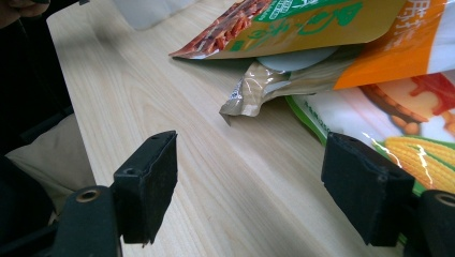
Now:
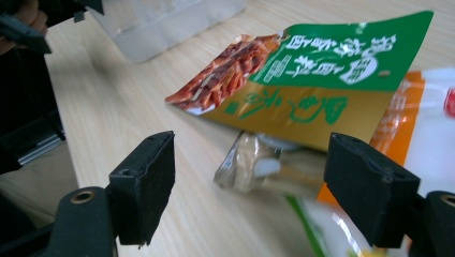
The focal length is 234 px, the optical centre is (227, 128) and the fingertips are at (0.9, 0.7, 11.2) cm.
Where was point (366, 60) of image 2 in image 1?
out of view
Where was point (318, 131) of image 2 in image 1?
[331, 34]
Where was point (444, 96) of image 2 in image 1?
out of view
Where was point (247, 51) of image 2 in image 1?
[251, 1]
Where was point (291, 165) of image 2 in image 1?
[302, 78]
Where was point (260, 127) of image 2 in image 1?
[268, 51]
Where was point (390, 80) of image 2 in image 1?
out of view
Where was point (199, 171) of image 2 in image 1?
[204, 114]
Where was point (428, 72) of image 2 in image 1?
out of view
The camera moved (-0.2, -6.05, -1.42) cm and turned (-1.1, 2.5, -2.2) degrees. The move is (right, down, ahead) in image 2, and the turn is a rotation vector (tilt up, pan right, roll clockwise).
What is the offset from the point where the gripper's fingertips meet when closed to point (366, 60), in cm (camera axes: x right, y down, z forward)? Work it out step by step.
Match in image 1: out of view, so can't triangulate
Estimated depth ≈ 19.2 cm
Right of the camera = (x − centre x) × depth / focal length = (366 − 227) × 19.2 / 234 = 11.4 cm
Down from the camera = (y − centre y) × depth / focal length = (60 − 128) × 19.2 / 234 = -5.6 cm
From the fingertips = (right, down, depth) − fingertips = (11.4, -5.6, 19.2) − (0.9, 0.7, 11.2) = (10.5, -6.3, 8.0) cm
Between the fingers? no
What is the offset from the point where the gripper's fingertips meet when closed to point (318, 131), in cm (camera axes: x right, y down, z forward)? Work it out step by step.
Match in image 1: (331, 34)
Lens distortion: small
With the camera's turn undone = (331, 34) rotated by (1.1, -2.5, 2.2) degrees = (323, 34)
Parallax in y = 34 − 131 = -97 px
Pixels from centre = 34 − 128 = -94 px
Depth = (focal length × move down − pixels from centre × move ahead) / parallax = (234 × (-6.05) − (-94) × (-1.42)) / (-97) = (-1415.7 − 133.48) / (-97) = -1549.18 / (-97) = 16.0 cm
Right of the camera = (x − centre x) × depth / focal length = (318 − 227) × 16.0 / 234 = 6.2 cm
Down from the camera = (y − centre y) × depth / focal length = (131 − 128) × 16.0 / 234 = 0.2 cm
From the fingertips = (right, down, depth) − fingertips = (6.2, 0.2, 16.0) − (0.9, 0.7, 11.2) = (5.3, -0.5, 4.8) cm
Between the fingers? no
